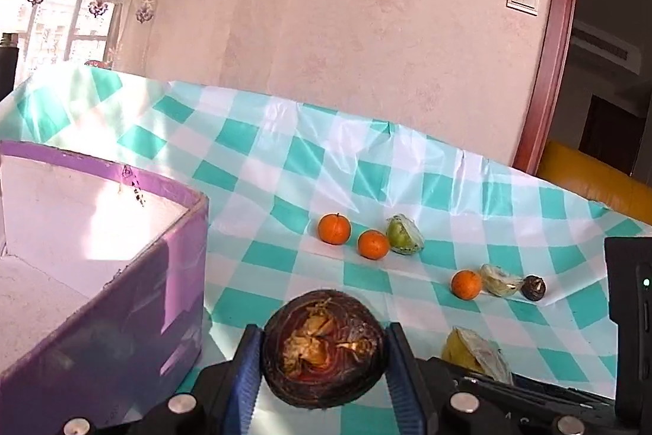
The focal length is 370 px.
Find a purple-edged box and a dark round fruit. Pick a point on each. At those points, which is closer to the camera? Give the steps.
Purple-edged box: pixel (28, 286), depth ≈ 24.4 cm
Dark round fruit: pixel (321, 356), depth ≈ 10.5 cm
Compare the depths: 10.5 < 24.4
Closer to the camera: dark round fruit
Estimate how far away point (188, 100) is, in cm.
54.3
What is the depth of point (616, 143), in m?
3.199
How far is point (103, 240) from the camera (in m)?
0.244
